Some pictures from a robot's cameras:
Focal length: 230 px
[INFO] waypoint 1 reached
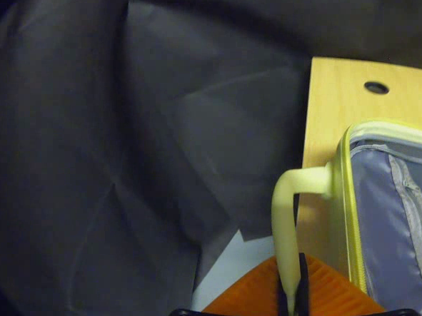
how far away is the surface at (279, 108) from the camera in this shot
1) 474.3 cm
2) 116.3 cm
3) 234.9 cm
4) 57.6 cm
4) 57.6 cm
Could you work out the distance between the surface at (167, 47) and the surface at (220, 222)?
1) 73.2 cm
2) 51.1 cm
1) 73.2 cm
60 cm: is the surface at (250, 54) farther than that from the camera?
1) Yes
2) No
2) No
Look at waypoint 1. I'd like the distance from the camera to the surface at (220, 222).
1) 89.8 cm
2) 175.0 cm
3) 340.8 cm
1) 89.8 cm
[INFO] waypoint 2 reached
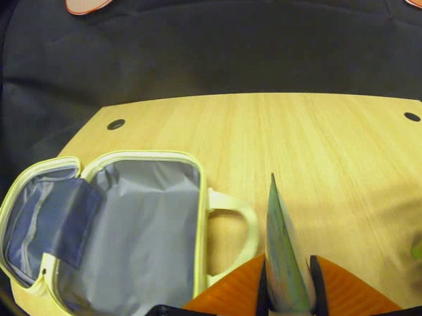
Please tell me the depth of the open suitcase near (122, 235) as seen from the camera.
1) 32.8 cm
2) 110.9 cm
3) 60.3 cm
1) 32.8 cm
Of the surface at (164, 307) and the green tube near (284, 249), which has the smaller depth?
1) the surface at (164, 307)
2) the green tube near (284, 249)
1) the surface at (164, 307)
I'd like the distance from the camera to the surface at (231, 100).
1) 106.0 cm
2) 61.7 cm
2) 61.7 cm
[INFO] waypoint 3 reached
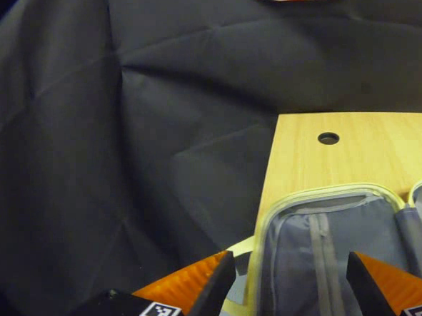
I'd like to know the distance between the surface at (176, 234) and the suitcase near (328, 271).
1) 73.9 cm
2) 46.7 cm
1) 73.9 cm
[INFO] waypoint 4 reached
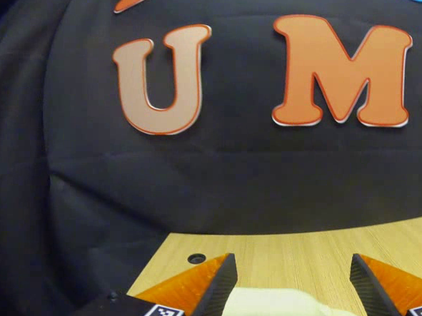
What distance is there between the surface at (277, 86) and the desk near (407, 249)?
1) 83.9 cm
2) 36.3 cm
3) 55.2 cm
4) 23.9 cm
3) 55.2 cm
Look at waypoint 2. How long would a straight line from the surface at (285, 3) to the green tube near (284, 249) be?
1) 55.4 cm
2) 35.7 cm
1) 55.4 cm
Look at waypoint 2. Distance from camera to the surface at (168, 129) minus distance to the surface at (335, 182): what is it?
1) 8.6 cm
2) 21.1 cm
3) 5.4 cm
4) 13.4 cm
2) 21.1 cm
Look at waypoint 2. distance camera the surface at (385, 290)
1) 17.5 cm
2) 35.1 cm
1) 17.5 cm
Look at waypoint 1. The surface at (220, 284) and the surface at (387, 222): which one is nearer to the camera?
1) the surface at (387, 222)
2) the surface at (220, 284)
1) the surface at (387, 222)
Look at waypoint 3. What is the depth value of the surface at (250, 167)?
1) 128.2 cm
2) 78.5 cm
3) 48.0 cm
2) 78.5 cm
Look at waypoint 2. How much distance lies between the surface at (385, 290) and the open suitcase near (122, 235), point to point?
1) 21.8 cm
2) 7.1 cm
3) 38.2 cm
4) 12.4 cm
3) 38.2 cm
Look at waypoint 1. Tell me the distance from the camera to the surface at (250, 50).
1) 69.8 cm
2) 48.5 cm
2) 48.5 cm
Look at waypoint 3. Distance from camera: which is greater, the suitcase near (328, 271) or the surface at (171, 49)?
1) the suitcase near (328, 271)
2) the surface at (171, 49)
2) the surface at (171, 49)
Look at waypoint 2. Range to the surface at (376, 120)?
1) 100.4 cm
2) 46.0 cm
2) 46.0 cm
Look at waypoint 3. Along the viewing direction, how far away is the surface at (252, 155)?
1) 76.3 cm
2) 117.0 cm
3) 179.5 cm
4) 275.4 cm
1) 76.3 cm
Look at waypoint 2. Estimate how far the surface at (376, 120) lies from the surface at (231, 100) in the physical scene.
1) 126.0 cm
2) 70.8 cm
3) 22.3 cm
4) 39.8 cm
4) 39.8 cm
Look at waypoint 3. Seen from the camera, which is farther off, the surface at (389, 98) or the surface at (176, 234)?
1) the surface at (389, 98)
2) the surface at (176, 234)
2) the surface at (176, 234)
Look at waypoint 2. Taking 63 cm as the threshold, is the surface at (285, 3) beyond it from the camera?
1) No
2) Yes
1) No
